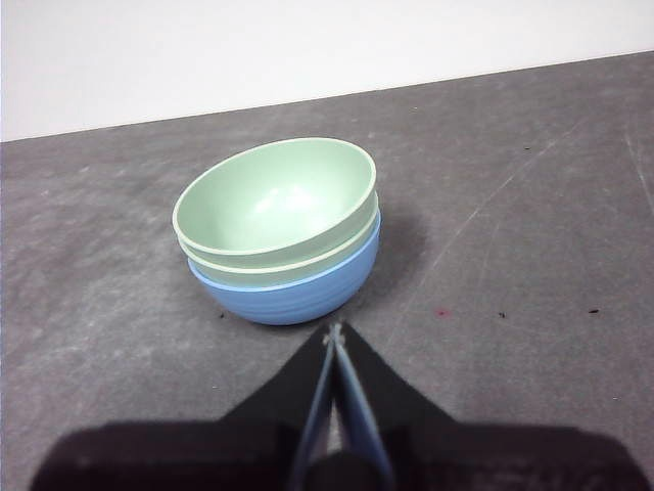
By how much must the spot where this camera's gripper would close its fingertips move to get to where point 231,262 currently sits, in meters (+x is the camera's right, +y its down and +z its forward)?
(-0.059, -0.015, 0.128)

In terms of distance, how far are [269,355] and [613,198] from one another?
0.300m

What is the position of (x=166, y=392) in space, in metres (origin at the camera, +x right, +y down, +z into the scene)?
(-0.107, 0.094, 0.292)

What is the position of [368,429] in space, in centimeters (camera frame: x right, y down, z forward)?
(0.6, 3.3, 8.3)

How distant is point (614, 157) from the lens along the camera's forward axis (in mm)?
429

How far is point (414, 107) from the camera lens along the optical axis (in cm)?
64.9

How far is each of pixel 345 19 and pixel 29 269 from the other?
507 mm

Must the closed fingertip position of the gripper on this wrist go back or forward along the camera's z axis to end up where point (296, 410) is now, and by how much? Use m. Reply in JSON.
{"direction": "back", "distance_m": 0.051}

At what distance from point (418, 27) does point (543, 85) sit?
18.7cm

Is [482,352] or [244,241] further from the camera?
[244,241]

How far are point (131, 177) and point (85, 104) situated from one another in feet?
0.862

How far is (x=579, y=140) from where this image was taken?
469 millimetres

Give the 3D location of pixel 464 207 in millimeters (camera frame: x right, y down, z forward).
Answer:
(114, -32, 407)

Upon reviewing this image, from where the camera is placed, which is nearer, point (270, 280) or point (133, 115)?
point (270, 280)

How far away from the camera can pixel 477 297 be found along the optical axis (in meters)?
0.312

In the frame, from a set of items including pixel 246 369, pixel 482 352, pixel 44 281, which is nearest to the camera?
pixel 482 352

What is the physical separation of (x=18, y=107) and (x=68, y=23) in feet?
0.649

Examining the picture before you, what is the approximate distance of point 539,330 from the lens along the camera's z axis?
279 mm

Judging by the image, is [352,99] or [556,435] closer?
[556,435]

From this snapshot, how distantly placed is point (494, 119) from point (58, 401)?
0.518 m

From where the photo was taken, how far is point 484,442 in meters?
0.056

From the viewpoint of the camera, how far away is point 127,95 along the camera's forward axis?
0.765 m

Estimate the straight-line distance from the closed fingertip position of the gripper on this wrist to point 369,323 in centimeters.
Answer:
18.0

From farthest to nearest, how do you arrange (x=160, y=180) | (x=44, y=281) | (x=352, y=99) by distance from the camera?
(x=352, y=99) > (x=160, y=180) > (x=44, y=281)

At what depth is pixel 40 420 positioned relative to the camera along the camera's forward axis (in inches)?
11.36

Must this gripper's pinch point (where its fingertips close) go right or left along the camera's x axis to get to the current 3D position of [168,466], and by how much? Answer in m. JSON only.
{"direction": "left", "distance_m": 0.019}

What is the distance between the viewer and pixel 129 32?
2.320 ft
